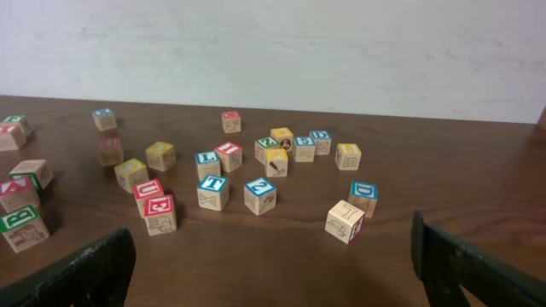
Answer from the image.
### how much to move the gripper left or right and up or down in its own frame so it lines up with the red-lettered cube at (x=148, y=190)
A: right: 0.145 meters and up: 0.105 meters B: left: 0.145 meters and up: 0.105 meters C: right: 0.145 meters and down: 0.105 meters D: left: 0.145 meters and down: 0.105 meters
D

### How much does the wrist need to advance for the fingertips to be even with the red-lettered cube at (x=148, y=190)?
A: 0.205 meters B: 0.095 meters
A

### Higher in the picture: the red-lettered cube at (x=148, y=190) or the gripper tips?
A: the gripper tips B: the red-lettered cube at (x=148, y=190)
B

